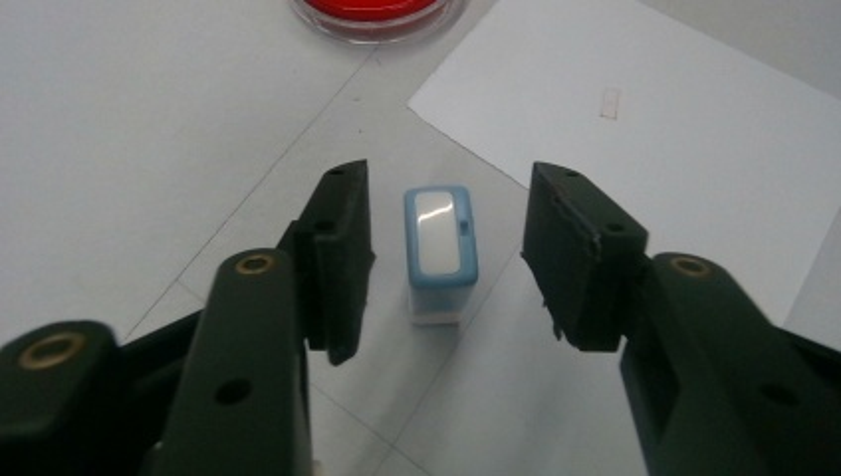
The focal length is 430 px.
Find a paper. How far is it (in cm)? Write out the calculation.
Location: (713, 153)
Edges: (475, 29), (830, 223)
Apparent span = sqrt((830 - 475)^2 + (223 - 29)^2) = 405 px
True span ≈ 15.0 cm
Depth = focal length * true span / apparent span = 430 * 15.0 / 405 = 15.9 cm
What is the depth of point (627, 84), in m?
0.170
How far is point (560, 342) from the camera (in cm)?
13.8
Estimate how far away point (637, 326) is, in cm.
7.7
